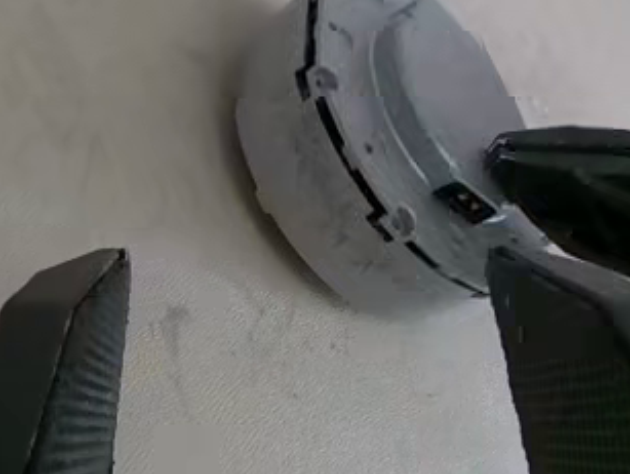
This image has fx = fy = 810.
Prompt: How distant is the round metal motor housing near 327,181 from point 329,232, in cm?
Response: About 1.3 cm.

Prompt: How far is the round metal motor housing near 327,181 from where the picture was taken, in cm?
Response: About 18.6 cm.

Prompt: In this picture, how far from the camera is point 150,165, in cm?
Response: About 18.0 cm.

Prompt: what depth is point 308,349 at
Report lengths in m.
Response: About 0.197 m.

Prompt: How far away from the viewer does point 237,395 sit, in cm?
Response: About 17.5 cm.

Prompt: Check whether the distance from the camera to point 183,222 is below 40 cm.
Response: Yes.

